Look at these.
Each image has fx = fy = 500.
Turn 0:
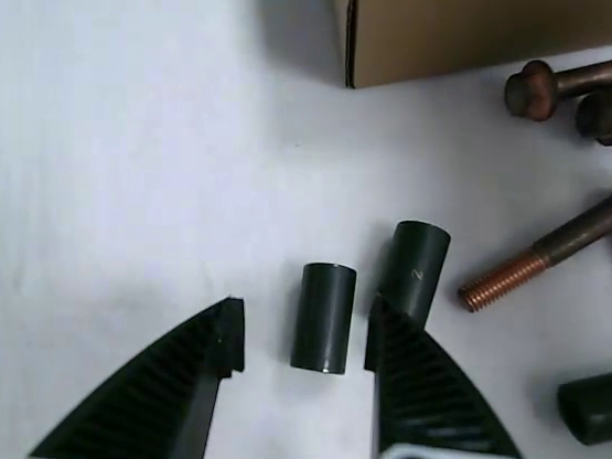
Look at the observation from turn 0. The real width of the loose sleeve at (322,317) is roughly 17 millimetres.
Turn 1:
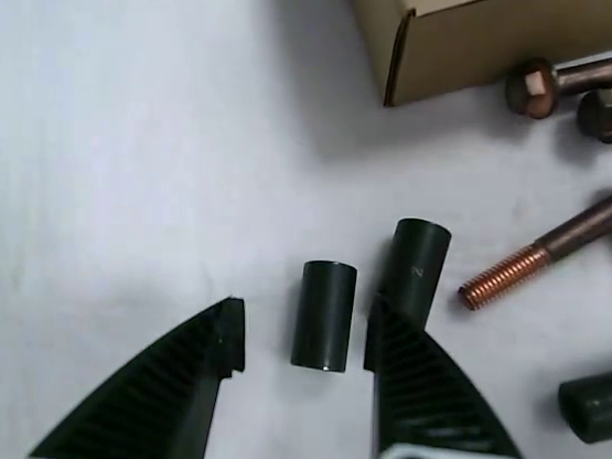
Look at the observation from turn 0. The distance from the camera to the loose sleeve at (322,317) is 155 millimetres.
